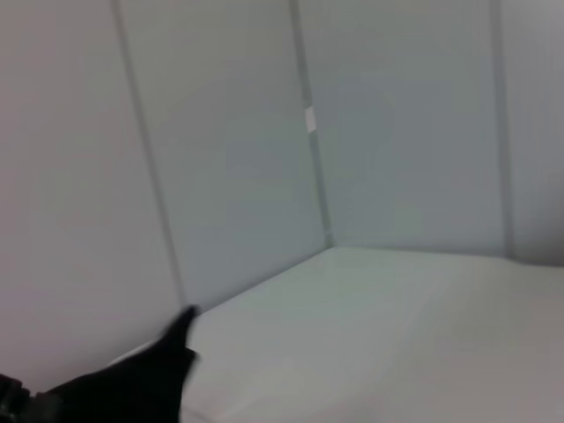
> what depth is point (x=204, y=24) at
Report lengths in cm. Answer in JSON.
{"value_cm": 93.7}
> What depth does the camera see point (x=300, y=106) at? Report lengths in cm. Answer in JSON.
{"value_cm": 110.1}
> If I'm looking through this camera, how far away is point (x=493, y=250)? Report lengths in cm. Answer in JSON.
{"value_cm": 96.1}
> In three-dimensional space, how far apart are point (x=493, y=250) and point (x=307, y=93)? Report lengths in cm. Answer in JSON.
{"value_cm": 47.5}
> Estimate, in the real 3D scene, the distance from point (x=204, y=24) to point (x=300, y=106). Report lengths in cm. Answer in JSON.
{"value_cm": 26.1}
> Which is closer to where the photo was taken from, point (x=307, y=93) or point (x=161, y=121)? Answer in JSON.
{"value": "point (x=161, y=121)"}
> How far are point (x=404, y=90) and point (x=161, y=121) from each other? Report lengths in cm. Answer in JSON.
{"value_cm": 43.4}
> Along the viewing direction, how far away is point (x=384, y=54)? Report lengths in cm. Answer in JSON.
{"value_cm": 97.2}
